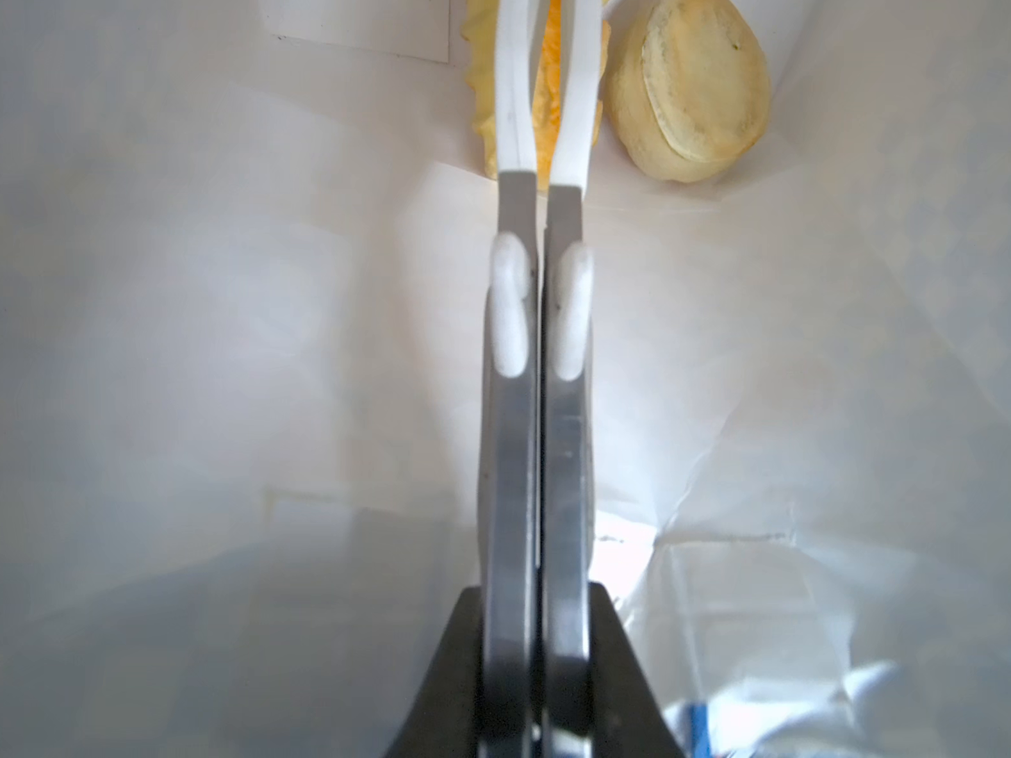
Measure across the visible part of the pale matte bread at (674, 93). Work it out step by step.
Physical size ~ 8.6 cm
Edge pixels: (617, 133), (755, 38)
Size in pixels = sqrt((755 - 617)**2 + (133 - 38)**2) = 168 px
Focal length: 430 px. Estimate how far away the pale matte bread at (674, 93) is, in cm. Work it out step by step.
Distance = focal length * physical size / size in pixels = 430 * 8.6 / 168 = 22.0 cm
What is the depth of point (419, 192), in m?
0.230
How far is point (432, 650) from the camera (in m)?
0.238
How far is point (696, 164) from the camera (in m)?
0.224
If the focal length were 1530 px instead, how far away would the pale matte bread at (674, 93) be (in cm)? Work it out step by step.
Distance = focal length * physical size / size in pixels = 1530 * 8.6 / 168 = 78.3 cm
